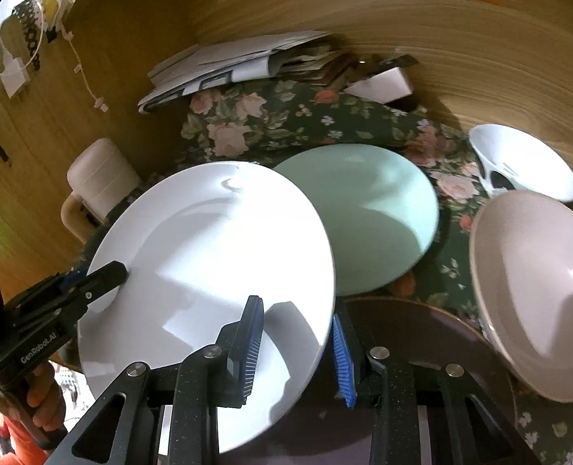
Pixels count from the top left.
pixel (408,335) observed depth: 0.14 m
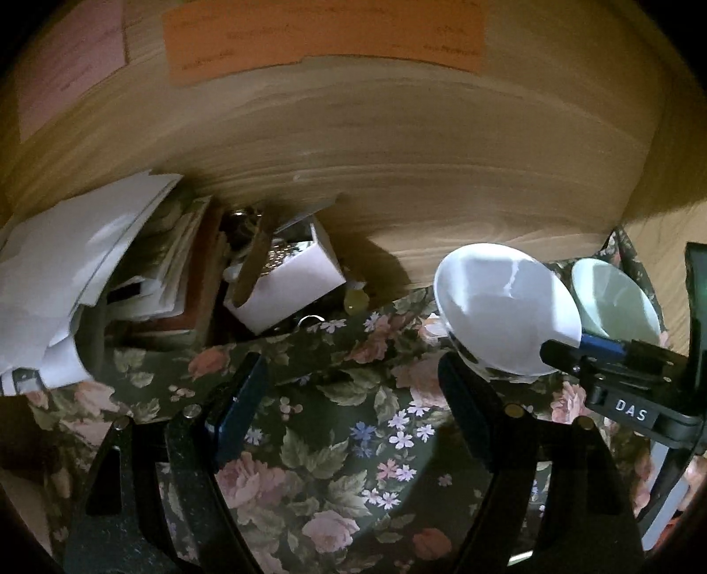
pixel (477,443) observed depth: 0.07 m
